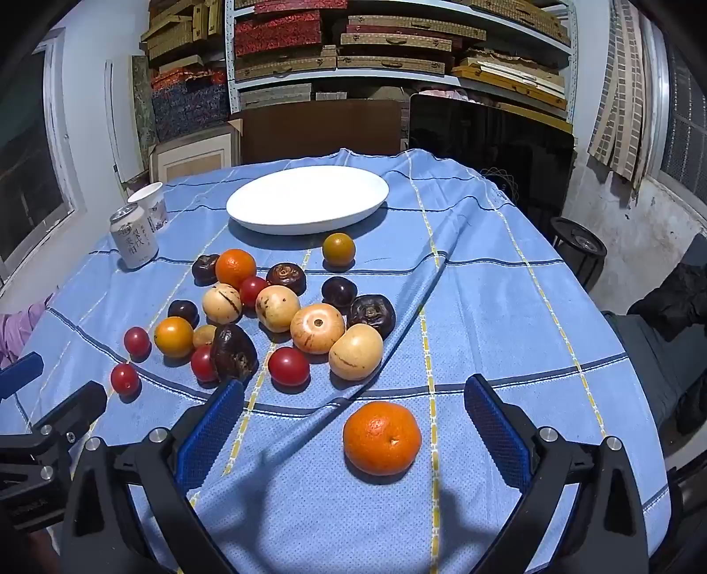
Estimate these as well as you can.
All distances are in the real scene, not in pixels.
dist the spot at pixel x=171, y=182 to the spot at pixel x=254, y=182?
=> About 42.3 cm.
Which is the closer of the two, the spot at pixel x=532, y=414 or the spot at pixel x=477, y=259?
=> The spot at pixel x=532, y=414 is closer.
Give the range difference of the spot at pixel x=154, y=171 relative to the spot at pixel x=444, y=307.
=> The spot at pixel x=154, y=171 sits 90.5 cm further back.
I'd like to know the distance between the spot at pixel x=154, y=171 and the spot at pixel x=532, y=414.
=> 188.8 cm or so.
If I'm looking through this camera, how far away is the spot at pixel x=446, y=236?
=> Depth: 32.2 cm.
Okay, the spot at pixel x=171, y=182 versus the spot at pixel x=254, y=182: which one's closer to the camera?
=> The spot at pixel x=254, y=182 sits closer.
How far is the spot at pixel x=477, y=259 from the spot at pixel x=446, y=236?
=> The distance is about 4.9 cm.
